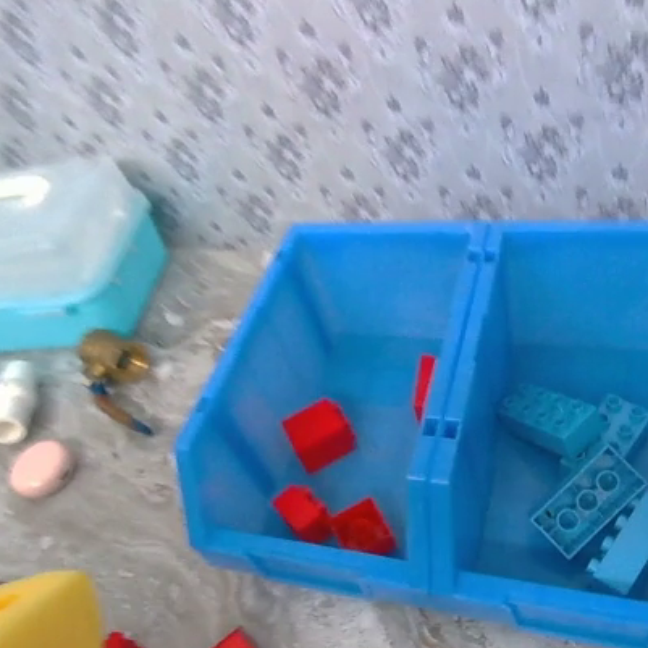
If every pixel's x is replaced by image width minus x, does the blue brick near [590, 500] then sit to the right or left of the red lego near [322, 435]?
left

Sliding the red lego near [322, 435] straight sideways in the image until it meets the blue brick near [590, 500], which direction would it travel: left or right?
right

